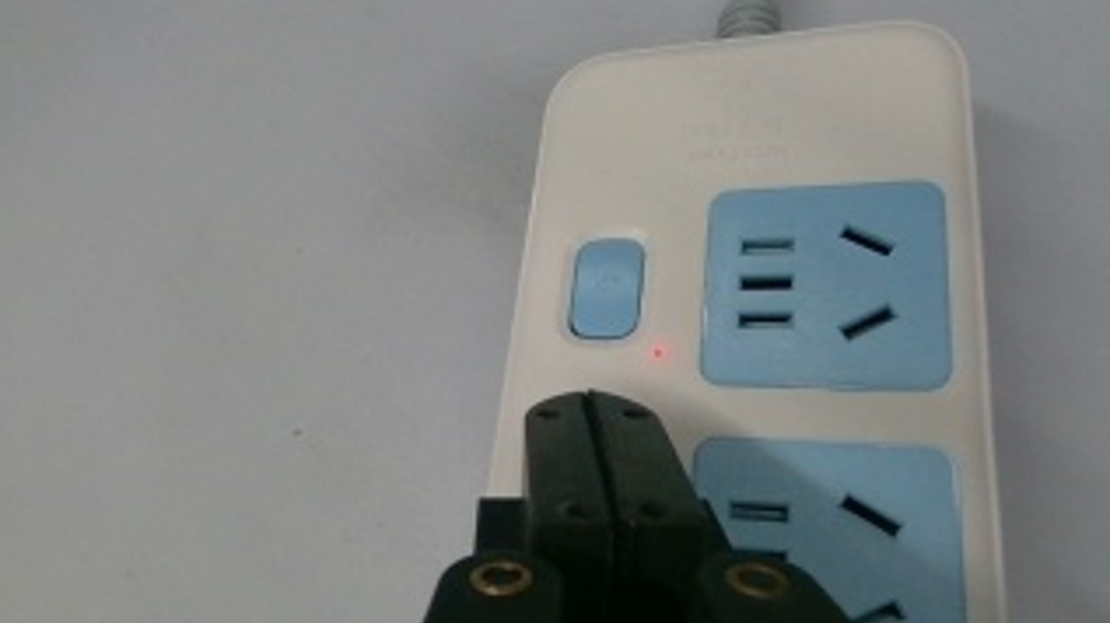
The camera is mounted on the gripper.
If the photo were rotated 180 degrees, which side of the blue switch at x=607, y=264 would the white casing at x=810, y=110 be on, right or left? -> Left.
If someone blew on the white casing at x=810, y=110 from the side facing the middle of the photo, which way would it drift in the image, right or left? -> Right.
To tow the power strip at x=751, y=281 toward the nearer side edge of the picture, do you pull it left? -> No.
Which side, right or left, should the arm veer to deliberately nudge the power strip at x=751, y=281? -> Right.
